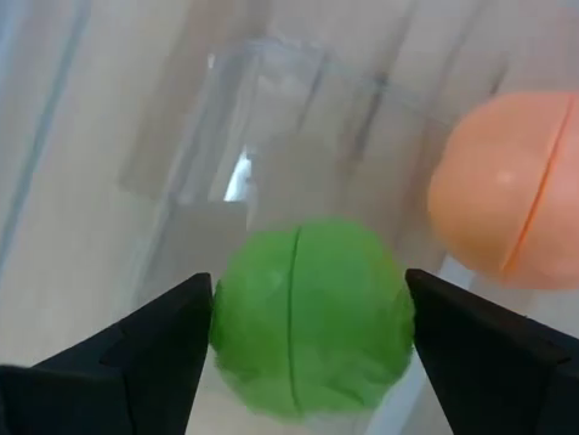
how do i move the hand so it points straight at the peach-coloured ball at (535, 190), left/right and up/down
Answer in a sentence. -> To aim the arm at the peach-coloured ball at (535, 190), jog it 47 mm to the right and 33 mm up.
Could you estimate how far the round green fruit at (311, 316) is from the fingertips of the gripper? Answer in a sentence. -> From the fingertips, the distance to the round green fruit at (311, 316) comes to 32 mm.
